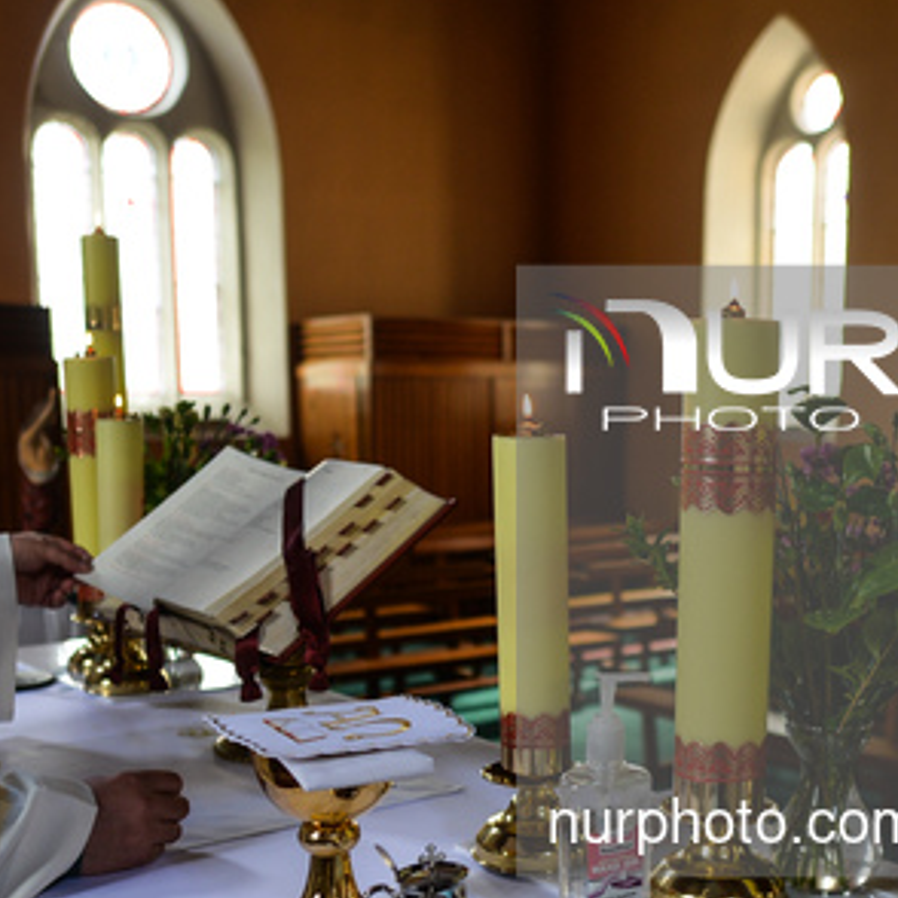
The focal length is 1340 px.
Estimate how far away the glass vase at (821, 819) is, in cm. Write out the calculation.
Endpoints: (837, 732), (824, 894)
Real span: about 15.5 cm
Span in the image = sqrt((837 - 824)^2 + (894 - 732)^2) = 163 px
Depth = focal length * real span / span in the image = 1340 * 15.5 / 163 = 127.4 cm
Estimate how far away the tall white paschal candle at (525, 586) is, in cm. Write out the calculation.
Endpoints: (527, 394), (536, 775)
Real span: about 36.1 cm
Span in the image = sqrt((536 - 527)^2 + (775 - 394)^2) = 381 px
Depth = focal length * real span / span in the image = 1340 * 36.1 / 381 = 127.0 cm
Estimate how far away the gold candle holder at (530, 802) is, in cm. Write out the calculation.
Endpoints: (536, 716), (511, 877)
Real span: about 16.0 cm
Span in the image = sqrt((536 - 511)^2 + (877 - 716)^2) = 163 px
Depth = focal length * real span / span in the image = 1340 * 16.0 / 163 = 131.5 cm
